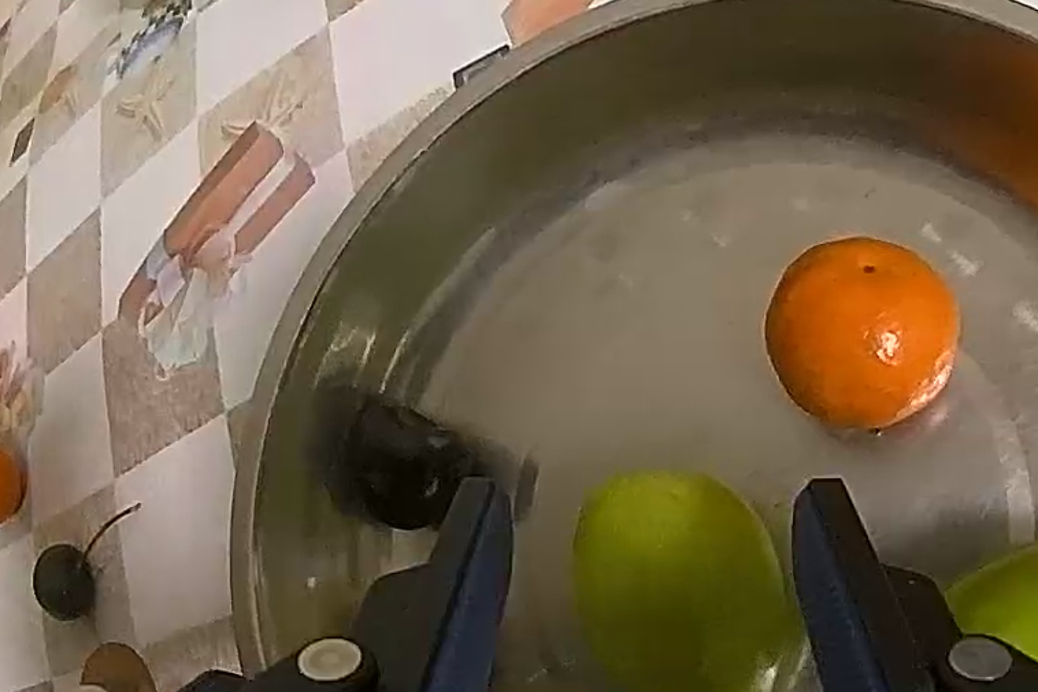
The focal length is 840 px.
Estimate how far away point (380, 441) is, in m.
0.186
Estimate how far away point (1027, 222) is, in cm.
16.6
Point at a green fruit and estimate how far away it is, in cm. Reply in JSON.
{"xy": [684, 603], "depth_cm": 13.9}
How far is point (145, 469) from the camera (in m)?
0.246
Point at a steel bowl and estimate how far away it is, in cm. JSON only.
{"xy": [562, 263], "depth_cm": 20.6}
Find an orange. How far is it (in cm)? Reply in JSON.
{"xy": [857, 325], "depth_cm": 14.6}
